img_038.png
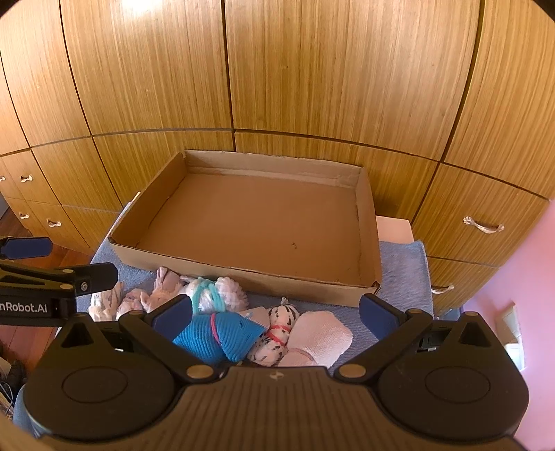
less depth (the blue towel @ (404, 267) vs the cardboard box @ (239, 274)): The cardboard box
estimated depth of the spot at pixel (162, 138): 0.403 metres
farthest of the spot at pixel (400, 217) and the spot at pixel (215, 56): The spot at pixel (400, 217)
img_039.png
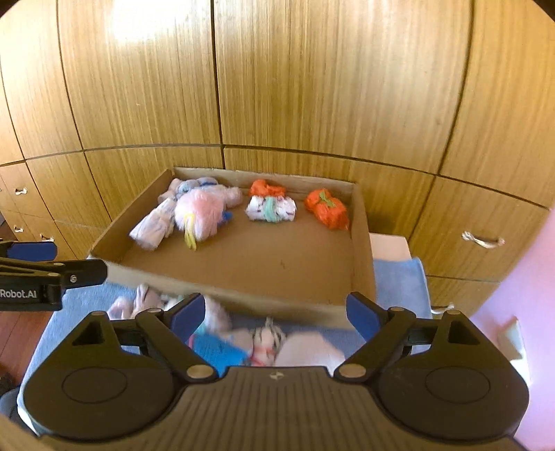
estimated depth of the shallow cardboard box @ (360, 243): 0.292 metres
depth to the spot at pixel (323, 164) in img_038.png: 0.385 metres
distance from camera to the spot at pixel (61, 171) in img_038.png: 0.512 metres
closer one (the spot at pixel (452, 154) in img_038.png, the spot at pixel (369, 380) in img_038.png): The spot at pixel (369, 380) in img_038.png
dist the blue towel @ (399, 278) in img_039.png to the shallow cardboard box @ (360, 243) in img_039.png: 0.071 metres
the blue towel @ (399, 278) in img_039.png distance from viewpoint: 0.294 metres
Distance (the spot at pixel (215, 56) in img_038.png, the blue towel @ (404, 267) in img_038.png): 0.376 metres
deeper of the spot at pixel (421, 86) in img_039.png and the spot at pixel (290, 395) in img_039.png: The spot at pixel (421, 86) in img_039.png
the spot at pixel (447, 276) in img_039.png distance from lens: 0.473 metres
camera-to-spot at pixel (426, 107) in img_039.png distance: 0.268 metres
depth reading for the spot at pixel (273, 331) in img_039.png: 0.228 metres
